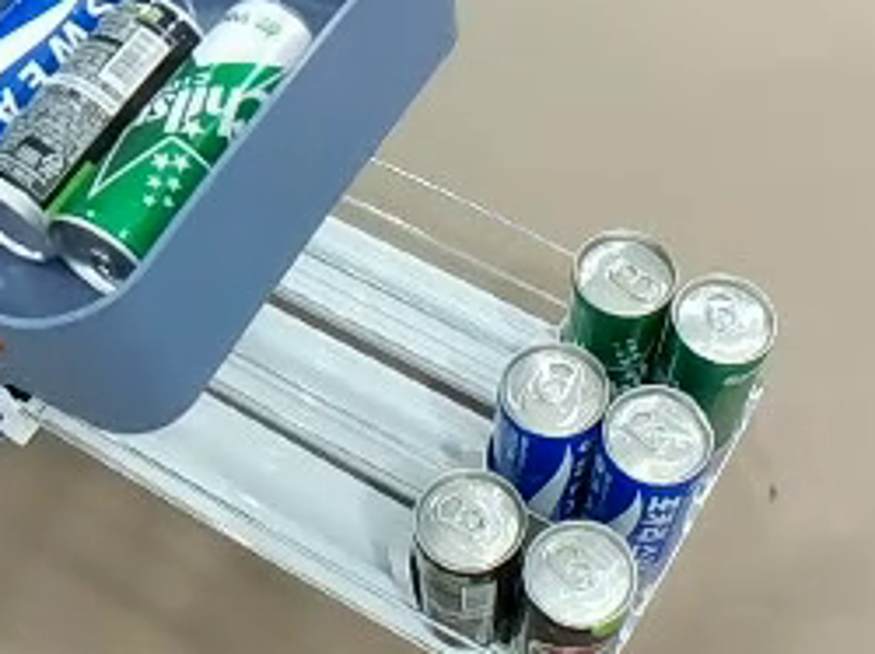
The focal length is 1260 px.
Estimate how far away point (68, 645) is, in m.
0.680
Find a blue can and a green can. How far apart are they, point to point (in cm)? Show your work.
Blue can: pixel (656, 445), depth ≈ 56.6 cm
Green can: pixel (120, 204), depth ≈ 48.7 cm
Gap in the image plane ≈ 24.8 cm
Depth gap = 56.6 − 48.7 = 7.9 cm
Total distance = √(gap in the image plane² + depth gap²) = √(24.8² + 7.9²) = 26.0 cm
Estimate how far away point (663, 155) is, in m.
0.818
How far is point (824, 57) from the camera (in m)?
0.858
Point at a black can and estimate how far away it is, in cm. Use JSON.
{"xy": [138, 47], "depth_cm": 51.0}
